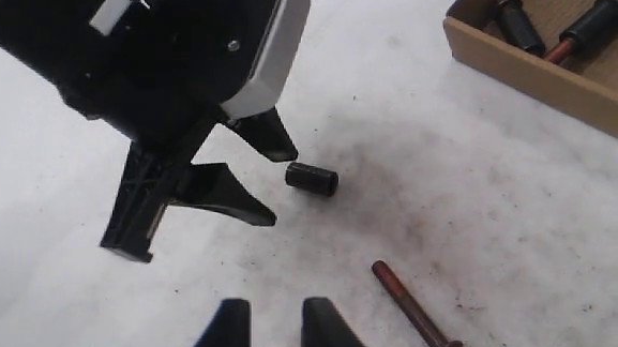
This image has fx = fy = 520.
<question>Would you mind estimating how wide the sleeve is?</question>
<answer>approximately 19 mm</answer>
<question>What depth does the camera see the sleeve at?</question>
<answer>approximately 360 mm</answer>
